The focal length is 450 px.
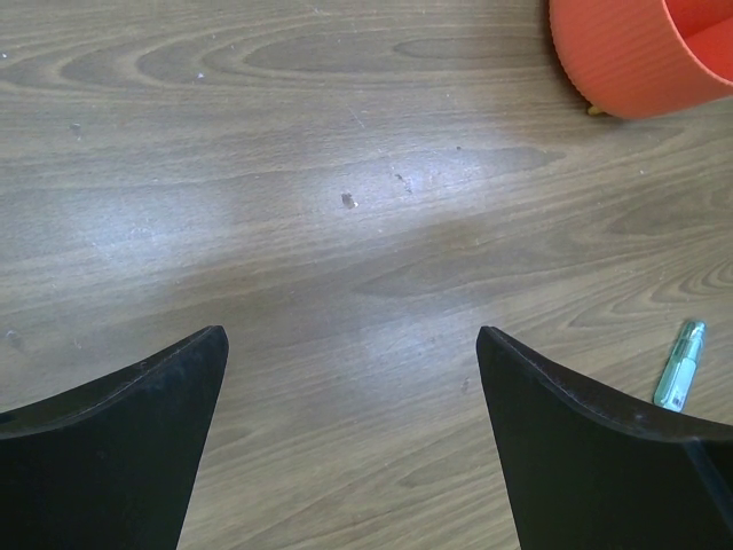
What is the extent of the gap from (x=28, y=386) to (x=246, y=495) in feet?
0.44

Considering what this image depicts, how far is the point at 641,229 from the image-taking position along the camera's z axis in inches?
14.62

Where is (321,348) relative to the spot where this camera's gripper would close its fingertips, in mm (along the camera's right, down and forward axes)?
(-24, 24, 132)

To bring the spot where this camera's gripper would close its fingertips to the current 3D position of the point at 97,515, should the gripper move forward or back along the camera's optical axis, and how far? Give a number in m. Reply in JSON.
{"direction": "back", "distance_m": 0.068}

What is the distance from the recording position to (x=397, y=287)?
11.69 inches

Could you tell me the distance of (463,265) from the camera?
0.31 m

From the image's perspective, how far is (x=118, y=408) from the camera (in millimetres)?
88

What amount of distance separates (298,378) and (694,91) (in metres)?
0.30

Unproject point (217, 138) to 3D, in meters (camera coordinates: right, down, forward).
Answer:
(-0.087, -0.081, 0.254)

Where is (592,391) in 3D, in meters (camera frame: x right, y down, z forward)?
(0.045, 0.022, 0.090)

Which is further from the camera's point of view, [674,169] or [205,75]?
[674,169]

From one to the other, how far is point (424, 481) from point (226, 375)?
0.513ft

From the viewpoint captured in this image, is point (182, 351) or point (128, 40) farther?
point (128, 40)

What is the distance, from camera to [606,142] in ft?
1.16

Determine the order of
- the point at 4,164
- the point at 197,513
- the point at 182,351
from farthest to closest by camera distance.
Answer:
1. the point at 197,513
2. the point at 4,164
3. the point at 182,351

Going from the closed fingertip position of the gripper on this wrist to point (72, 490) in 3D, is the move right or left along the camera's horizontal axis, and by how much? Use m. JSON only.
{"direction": "left", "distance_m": 0.043}

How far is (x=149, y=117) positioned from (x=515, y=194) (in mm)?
243

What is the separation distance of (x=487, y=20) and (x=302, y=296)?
0.23m

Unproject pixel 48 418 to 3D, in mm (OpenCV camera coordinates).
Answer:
(-55, 24, 76)

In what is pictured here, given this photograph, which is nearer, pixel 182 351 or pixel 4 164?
pixel 182 351

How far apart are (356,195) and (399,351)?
0.347 feet

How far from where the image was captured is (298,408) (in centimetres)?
27.8

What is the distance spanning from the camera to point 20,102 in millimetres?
222

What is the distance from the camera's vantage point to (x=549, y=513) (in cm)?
9.2

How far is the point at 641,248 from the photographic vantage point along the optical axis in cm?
37.2

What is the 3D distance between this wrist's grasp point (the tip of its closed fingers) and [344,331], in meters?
0.14

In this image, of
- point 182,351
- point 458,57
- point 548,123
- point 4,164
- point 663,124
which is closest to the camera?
point 182,351
